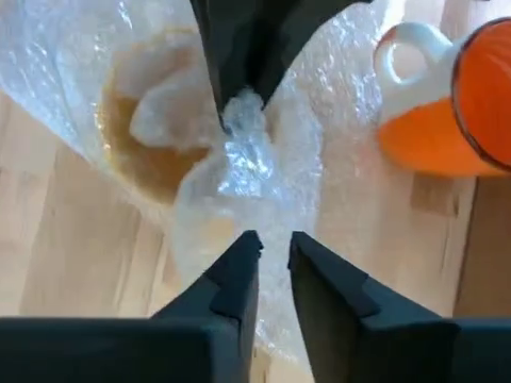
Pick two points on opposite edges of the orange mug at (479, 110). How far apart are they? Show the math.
Real size ≈ 8.0 cm
Edge pixels: (477, 30), (482, 174)
Size in pixels = √((482 - 477)² + (174 - 30)²) = 144 px
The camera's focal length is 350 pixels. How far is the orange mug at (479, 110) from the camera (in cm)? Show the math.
Distance from the camera = focal length · real size / size in pixels = 350 · 8.0 / 144 = 19.4 cm
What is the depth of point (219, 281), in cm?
7.1
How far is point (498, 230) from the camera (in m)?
0.26
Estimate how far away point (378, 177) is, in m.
0.27
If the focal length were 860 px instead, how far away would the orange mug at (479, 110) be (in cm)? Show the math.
Distance from the camera = focal length · real size / size in pixels = 860 · 8.0 / 144 = 47.8 cm
